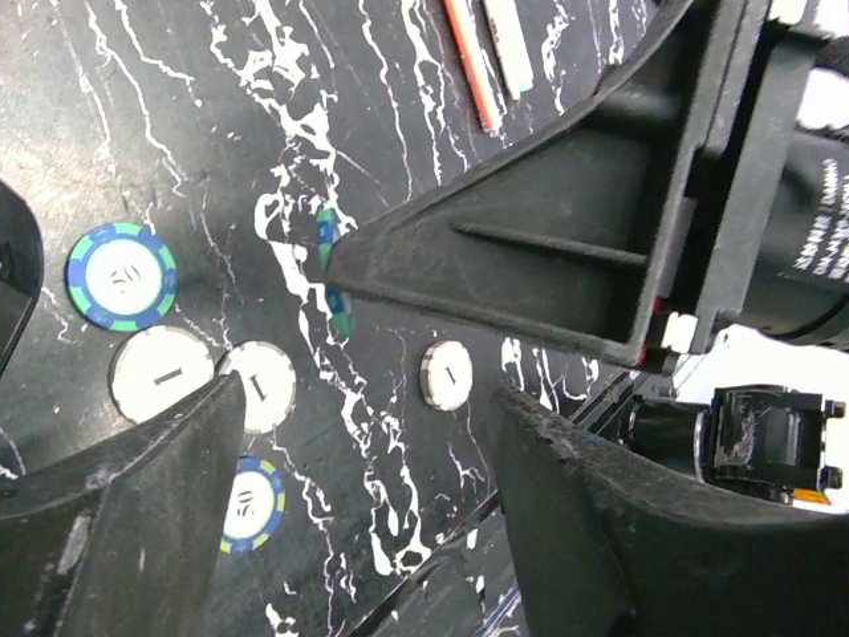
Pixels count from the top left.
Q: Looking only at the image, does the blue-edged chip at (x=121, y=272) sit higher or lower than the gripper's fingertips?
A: The blue-edged chip at (x=121, y=272) is higher in the image.
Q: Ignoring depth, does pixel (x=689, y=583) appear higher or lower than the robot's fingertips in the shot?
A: In the shot, pixel (x=689, y=583) appears lower than the robot's fingertips.
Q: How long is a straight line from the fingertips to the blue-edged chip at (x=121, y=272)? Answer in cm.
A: It's 11 centimetres.
